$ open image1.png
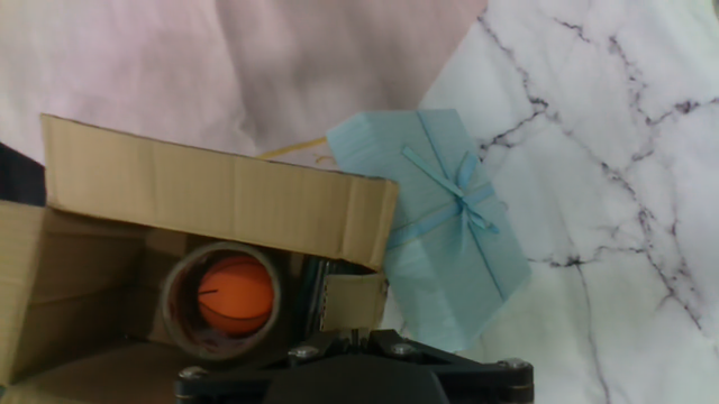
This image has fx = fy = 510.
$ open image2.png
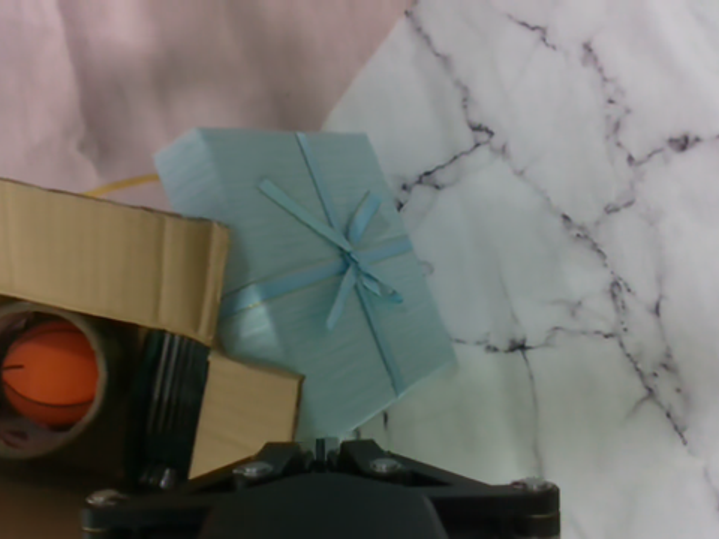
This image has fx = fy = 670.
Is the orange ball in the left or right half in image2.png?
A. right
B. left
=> B.
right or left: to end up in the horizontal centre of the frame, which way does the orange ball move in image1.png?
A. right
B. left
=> A.
